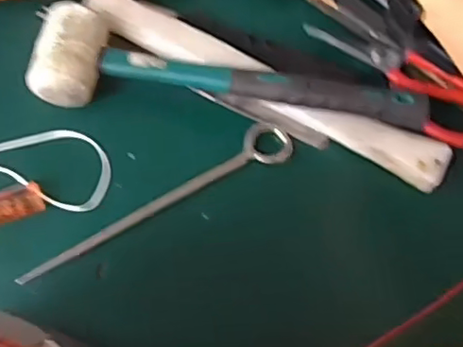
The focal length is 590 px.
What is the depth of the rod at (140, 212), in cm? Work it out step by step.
Opposite edges: (16, 279), (293, 148)
Real size ≈ 22.6 cm
Apparent size = sqrt((293 - 16)^2 + (279 - 148)^2) = 306 px
Depth = focal length * real size / apparent size = 590 * 22.6 / 306 = 43.6 cm
